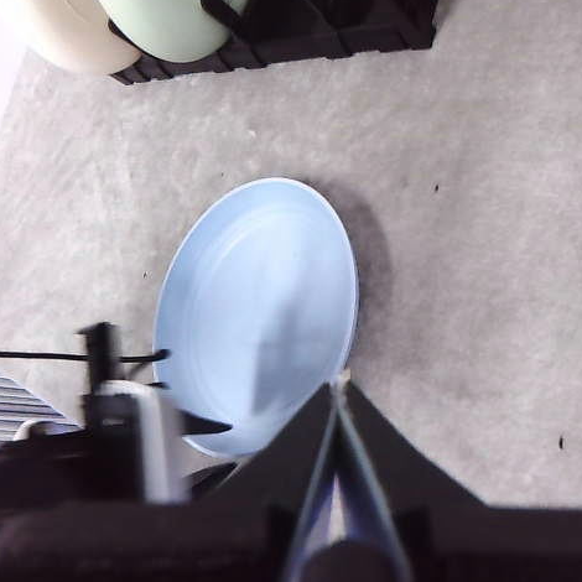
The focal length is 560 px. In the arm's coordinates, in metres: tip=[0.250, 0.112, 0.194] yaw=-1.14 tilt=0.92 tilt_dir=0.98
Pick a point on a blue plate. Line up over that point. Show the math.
Blue plate: pixel (259, 302)
Where the gripper would land: (551, 457)
Gap right in the image ~ -0.202 m
Gap up in the image ~ 0.120 m
Image right, in the arm's axes = (cos(yaw), sin(yaw)) = (cos(-1.14), sin(-1.14)) = (0.418, -0.909)
Image up, in the arm's axes = (-sin(yaw), cos(yaw)) = (0.909, 0.418)
Move = gap right * image right + gap up * image up = -0.202 * (0.418, -0.909) + 0.120 * (0.909, 0.418) = (0.025, 0.234) m
New position = tip + move = (0.250, 0.112) + (0.025, 0.234) = (0.275, 0.346) m
Length of the move = sqrt(0.025**2 + 0.234**2) = 0.235 m
Lined up before moving (within 0.02 m)? 0.235 >= 0.02, so no
